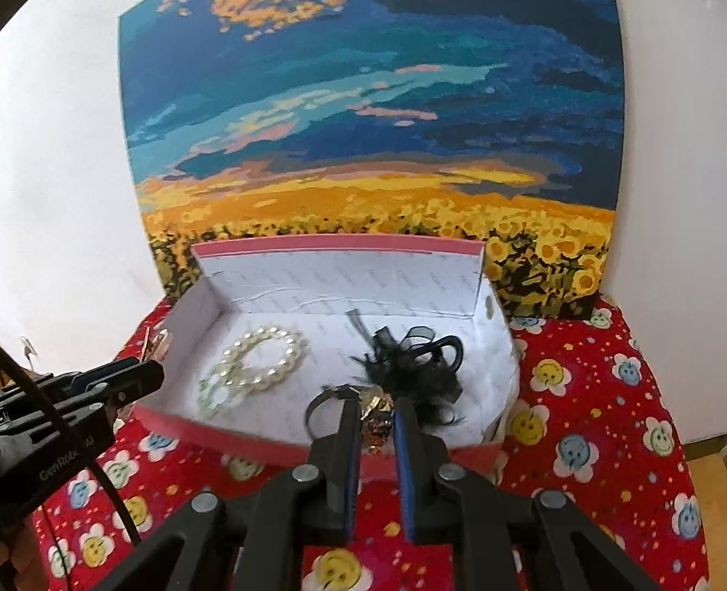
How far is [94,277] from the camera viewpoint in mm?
461

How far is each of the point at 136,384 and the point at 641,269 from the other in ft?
1.548

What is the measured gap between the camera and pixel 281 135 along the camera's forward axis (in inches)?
10.06

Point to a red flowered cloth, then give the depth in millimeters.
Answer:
(591,410), 201 millimeters

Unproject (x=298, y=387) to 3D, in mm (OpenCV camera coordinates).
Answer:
(-52, 73, 253)

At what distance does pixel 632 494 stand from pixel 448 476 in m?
0.195

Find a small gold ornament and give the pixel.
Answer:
(378, 415)

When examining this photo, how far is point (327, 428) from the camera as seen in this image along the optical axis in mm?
220

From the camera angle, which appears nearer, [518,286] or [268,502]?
[268,502]

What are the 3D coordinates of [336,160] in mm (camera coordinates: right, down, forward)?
(-22, -112, 260)

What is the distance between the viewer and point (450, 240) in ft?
0.811

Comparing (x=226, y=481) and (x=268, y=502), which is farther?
(x=226, y=481)

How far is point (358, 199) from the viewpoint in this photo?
274 millimetres

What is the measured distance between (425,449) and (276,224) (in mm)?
260

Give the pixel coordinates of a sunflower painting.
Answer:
(374, 111)

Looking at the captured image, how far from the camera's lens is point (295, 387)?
0.252m

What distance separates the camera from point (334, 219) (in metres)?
0.287

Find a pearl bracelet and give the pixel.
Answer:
[265, 355]

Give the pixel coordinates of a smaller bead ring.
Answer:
(214, 396)

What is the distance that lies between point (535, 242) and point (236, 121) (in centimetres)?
28.5

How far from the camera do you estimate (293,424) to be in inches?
8.84

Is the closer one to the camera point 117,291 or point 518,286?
point 518,286
